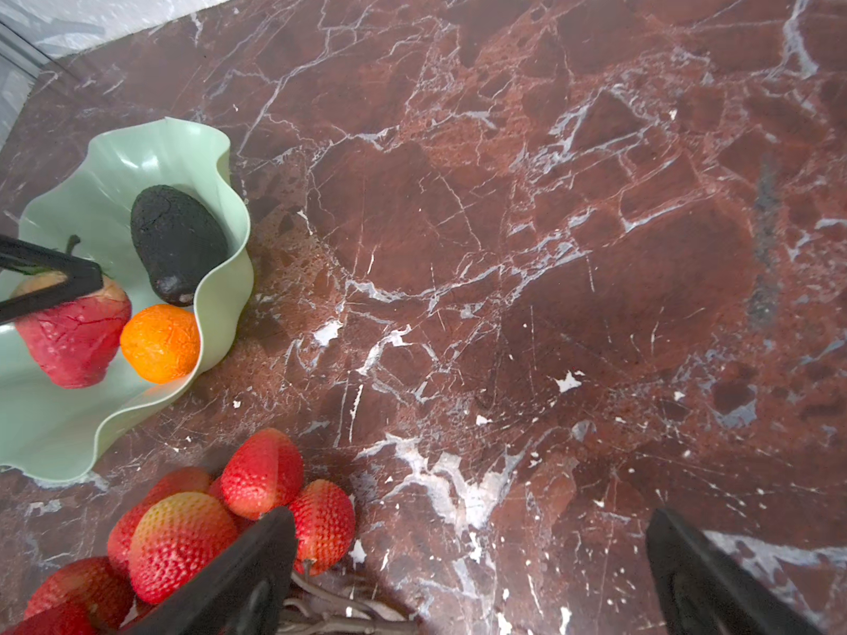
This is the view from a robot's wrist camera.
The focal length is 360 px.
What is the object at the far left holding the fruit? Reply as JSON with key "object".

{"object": "pale green bowl with a wavy rim"}

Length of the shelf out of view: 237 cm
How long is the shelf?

The shelf is 237 cm long.

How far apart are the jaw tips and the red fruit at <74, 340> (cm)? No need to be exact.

27 cm in a straight line.

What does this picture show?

A reddish-brown marble surface with white veins holds a wavy green bowl of fruit and a pile of strawberry-like red fruit, with dark gripper fingers at the bottom edge.

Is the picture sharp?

The marble surface and fruit are mostly clear, but the dark gripper fingers at the bottom are blurry.

